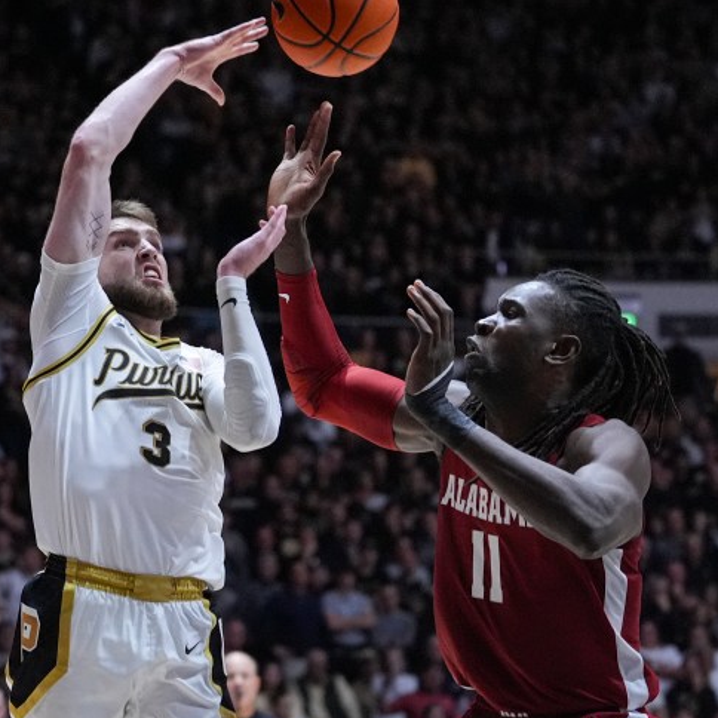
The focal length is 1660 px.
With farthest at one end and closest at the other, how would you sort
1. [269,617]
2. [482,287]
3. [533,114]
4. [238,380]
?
[533,114], [482,287], [269,617], [238,380]

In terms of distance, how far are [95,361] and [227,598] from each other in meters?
7.71

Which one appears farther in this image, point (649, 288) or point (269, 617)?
point (649, 288)

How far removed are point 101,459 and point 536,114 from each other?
16.0 m

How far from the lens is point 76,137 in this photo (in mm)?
4595

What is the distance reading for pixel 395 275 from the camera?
1611 centimetres

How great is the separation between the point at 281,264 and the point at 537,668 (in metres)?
1.58

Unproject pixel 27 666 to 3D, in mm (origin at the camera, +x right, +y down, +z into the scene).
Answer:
(-883, 820, 4409)

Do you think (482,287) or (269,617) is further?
(482,287)

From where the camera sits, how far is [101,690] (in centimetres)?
435

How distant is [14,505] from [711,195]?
32.8ft

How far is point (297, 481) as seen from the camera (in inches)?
539

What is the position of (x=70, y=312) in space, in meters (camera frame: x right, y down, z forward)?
(-0.80, -0.13, 4.61)

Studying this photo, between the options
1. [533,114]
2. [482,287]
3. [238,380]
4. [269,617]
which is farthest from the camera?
[533,114]

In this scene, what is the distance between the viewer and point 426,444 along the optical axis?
4880 mm

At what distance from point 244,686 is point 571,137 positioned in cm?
1301

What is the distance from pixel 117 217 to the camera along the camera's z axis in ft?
16.3

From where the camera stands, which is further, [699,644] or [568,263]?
[568,263]

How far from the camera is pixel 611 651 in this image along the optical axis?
166 inches

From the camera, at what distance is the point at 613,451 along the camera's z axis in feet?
13.5

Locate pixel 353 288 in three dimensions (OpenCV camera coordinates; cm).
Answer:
(-5, -66, 1553)

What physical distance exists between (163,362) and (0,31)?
14.5m

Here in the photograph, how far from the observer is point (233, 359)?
14.6ft
